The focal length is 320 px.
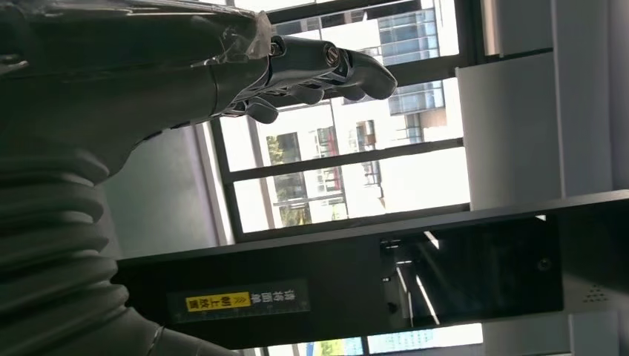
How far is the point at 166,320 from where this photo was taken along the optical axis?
1.326 ft
